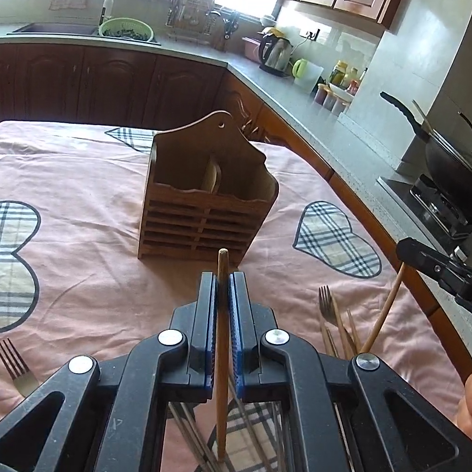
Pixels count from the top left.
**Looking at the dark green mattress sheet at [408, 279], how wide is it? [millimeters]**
not in the image

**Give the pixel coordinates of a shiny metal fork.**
[14, 364]

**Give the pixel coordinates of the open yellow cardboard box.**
open yellow cardboard box not visible

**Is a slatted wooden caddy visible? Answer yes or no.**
yes

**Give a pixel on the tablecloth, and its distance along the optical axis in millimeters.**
[75, 242], 336 millimetres

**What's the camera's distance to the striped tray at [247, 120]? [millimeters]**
no striped tray visible

